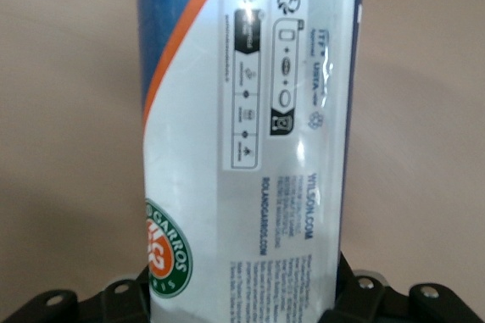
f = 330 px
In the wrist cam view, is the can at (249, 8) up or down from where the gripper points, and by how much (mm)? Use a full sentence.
In the wrist view, the vertical jog that puts the tool tip in line with the can at (249, 8) is 98 millimeters up.

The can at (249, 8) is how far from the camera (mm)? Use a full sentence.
The z-distance from the camera to the can at (249, 8) is 78 millimeters.

